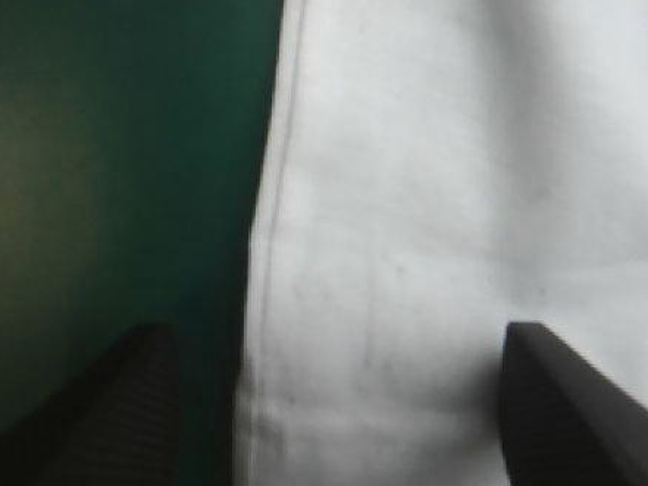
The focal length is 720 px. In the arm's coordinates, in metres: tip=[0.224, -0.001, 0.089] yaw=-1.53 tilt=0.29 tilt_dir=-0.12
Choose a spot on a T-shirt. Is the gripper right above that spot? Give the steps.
T-shirt: pixel (491, 160)
Spot straight below the gripper: (345, 362)
Gap right in the image ≈ 0.028 m
Gap up in the image ≈ 0.034 m
Image right, in the arm's axes = (cos(yaw), sin(yaw)) = (cos(-1.53), sin(-1.53)) = (0.041, -0.999)
Image up, in the arm's axes = (-sin(yaw), cos(yaw)) = (0.999, 0.041)
Move = gap right × image right + gap up × image up = 0.028 × (0.041, -0.999) + 0.034 × (0.999, 0.041) = (0.035, -0.027) m
Target = tip + move = (0.224, -0.001) + (0.035, -0.027) = (0.259, -0.028) m
Distance to move = √(0.035² + (-0.027)²) = 0.044 m
Lined up (within 0.02 m)? 0.044 ≥ 0.02, so no
